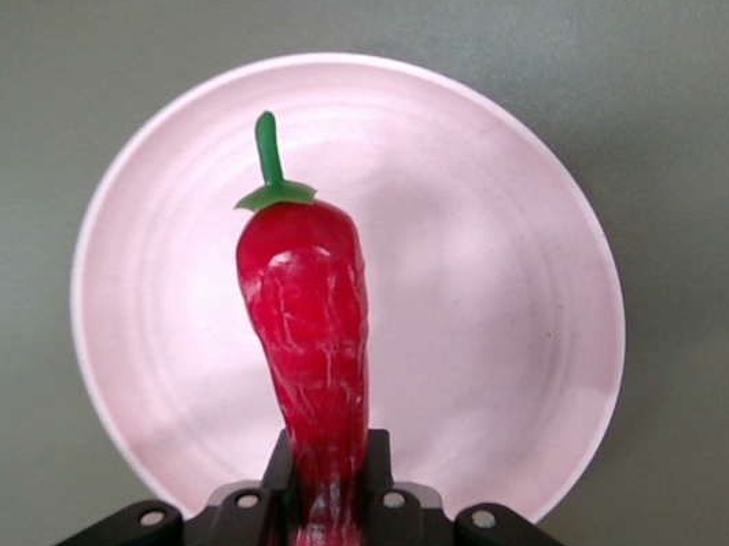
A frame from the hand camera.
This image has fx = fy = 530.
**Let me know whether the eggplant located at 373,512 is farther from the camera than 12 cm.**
No eggplant in view, so I can't say.

**Where in the image can you see the chili pepper?**
302,365

**Give a pixel on the pink plate, and its distance along the optical axis in centimetres.**
500,310, 19.2 cm

